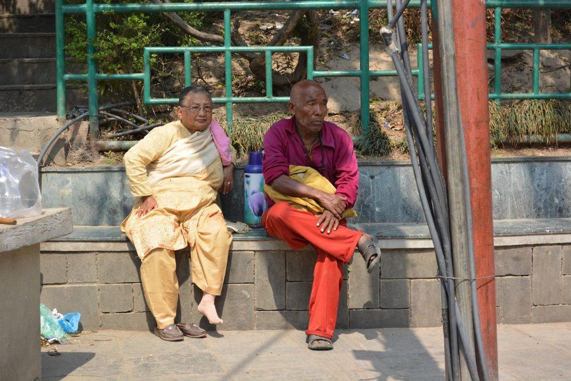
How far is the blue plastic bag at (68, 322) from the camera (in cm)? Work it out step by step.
Edge pixels: (58, 323), (80, 323)
True size ≈ 14.6 cm
Apparent size = 80 − 58 = 22 px
Focal length ≈ 680 px
Depth = focal length × true size ÷ apparent size = 680 × 14.6 ÷ 22 = 451.3 cm
